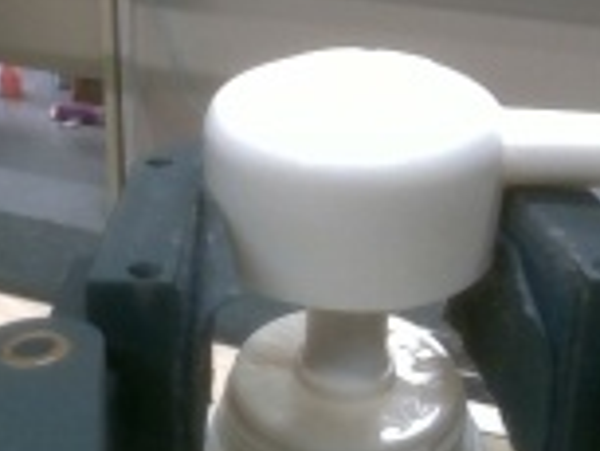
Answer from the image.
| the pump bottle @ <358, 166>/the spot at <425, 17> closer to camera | the pump bottle @ <358, 166> |
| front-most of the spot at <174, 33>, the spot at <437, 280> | the spot at <437, 280> |
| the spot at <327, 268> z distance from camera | 7.9cm |
